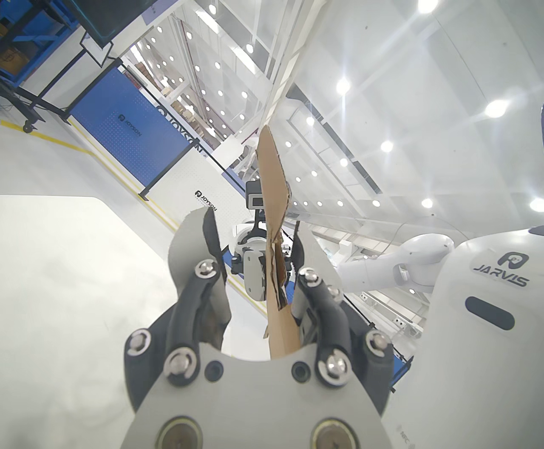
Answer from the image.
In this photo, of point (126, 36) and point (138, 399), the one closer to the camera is point (138, 399).
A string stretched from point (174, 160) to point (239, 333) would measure 2.4 metres.
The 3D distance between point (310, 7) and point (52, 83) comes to 3.5 metres.
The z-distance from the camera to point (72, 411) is 0.2 metres.
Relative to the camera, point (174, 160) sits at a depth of 2.9 metres.
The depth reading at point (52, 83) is 2.1 metres.
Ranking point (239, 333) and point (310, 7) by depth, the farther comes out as point (310, 7).
